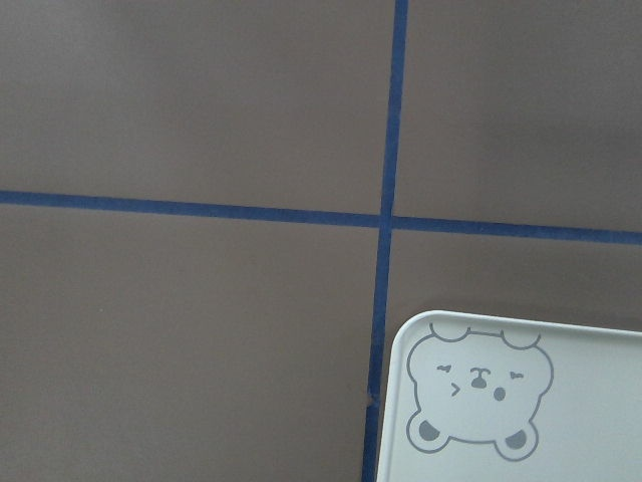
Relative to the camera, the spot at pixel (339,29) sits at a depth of thirty-six centimetres.
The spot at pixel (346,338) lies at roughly thirty-six centimetres from the camera.
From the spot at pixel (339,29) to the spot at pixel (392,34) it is four centimetres.
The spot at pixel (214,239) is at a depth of thirty-six centimetres.
